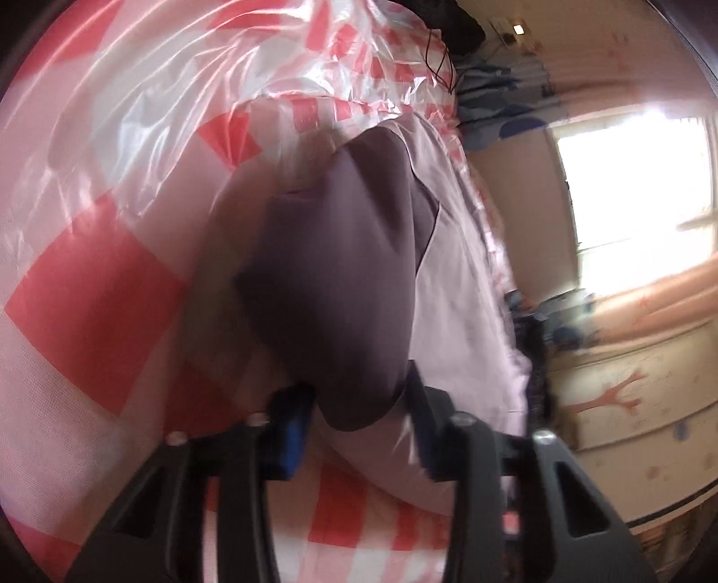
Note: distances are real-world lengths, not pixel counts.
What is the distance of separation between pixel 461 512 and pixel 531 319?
883 mm

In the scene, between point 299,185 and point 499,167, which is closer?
point 299,185

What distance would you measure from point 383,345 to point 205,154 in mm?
119

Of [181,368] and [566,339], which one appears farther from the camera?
[566,339]

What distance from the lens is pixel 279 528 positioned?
9.7cm

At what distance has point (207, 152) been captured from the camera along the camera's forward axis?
0.103 metres

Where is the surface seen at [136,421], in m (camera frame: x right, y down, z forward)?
(-0.073, 0.039, 0.062)

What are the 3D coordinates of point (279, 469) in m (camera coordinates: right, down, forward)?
(-0.022, 0.047, 0.065)

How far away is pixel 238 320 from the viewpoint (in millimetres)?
118

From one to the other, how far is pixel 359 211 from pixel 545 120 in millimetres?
1035

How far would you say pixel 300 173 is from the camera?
177 mm

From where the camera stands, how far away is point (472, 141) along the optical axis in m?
0.834

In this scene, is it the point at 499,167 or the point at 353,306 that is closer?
the point at 353,306

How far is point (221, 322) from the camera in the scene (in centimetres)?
10.8

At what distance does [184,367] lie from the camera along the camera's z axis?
0.088m

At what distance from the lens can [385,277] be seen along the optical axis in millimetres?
114

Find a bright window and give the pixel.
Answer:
(637, 184)
